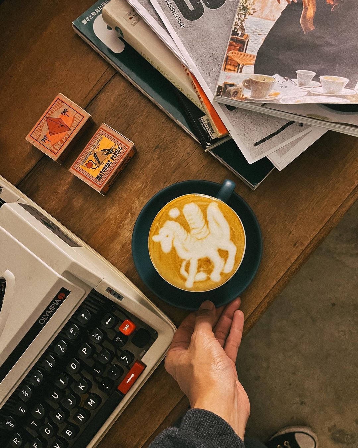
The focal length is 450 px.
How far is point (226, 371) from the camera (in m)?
0.459
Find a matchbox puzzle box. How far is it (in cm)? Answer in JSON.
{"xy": [103, 159], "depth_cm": 49.7}
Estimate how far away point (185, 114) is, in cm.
49.8
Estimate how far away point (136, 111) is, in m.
0.517
